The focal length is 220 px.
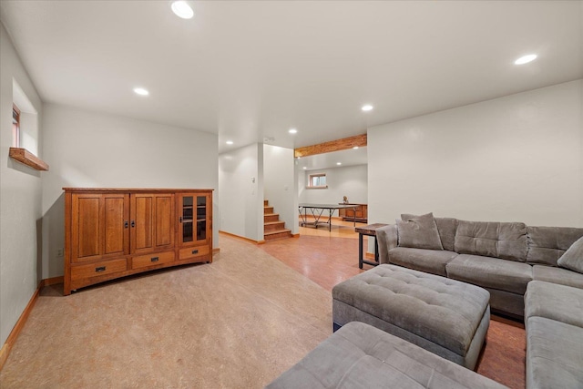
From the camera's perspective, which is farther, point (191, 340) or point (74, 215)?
point (74, 215)

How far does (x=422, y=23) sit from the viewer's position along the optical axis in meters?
1.62

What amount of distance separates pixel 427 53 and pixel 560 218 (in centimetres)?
248

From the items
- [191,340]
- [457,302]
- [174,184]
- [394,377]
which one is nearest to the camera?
[394,377]

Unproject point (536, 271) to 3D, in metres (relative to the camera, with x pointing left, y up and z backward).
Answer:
(-2.30, -0.73, -2.08)

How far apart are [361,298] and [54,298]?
3443mm

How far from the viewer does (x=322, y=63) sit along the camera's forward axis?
2.10 metres

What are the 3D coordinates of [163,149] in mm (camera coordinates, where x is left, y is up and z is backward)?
(2252, 785, -3889)

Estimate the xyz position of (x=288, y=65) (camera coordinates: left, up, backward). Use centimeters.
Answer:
(3, 124, -212)

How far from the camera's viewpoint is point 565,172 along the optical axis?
8.23ft

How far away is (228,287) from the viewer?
2863 mm

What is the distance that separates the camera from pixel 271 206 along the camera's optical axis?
6684 mm

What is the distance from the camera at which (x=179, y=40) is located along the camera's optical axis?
5.82 feet

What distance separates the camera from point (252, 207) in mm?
5328

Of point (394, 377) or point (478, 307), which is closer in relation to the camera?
point (394, 377)

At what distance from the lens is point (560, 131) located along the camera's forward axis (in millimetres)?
2514

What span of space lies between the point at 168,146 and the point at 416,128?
13.8 feet

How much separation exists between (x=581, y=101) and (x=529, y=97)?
419 millimetres

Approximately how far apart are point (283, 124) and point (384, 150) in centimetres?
185

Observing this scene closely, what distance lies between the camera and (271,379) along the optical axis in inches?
56.7

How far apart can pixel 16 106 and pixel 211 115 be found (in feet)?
6.66

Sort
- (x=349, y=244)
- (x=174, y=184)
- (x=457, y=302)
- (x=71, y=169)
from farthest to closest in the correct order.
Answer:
(x=349, y=244) > (x=174, y=184) > (x=71, y=169) > (x=457, y=302)
